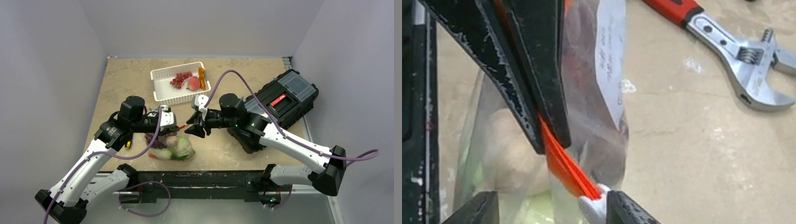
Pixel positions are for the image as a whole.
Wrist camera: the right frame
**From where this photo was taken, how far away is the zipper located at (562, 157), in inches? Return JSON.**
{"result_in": 6.7}

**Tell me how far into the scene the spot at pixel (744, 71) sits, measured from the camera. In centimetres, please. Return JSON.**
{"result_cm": 46.2}

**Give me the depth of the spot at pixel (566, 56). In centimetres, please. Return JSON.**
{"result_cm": 20.4}

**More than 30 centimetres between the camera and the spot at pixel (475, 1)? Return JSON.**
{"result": false}

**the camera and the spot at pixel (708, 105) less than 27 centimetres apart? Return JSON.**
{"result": false}

